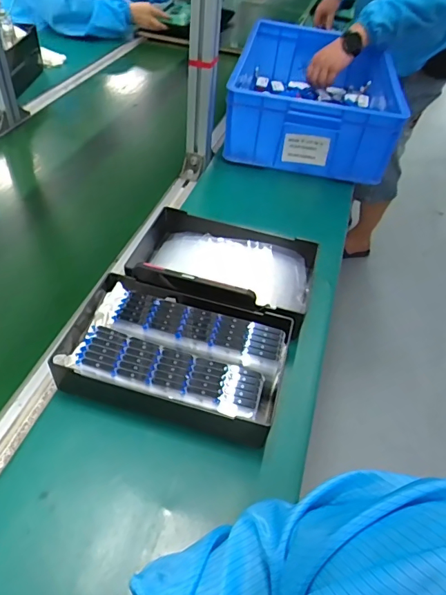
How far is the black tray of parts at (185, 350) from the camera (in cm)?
55.1
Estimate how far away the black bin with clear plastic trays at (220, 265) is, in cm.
65.3
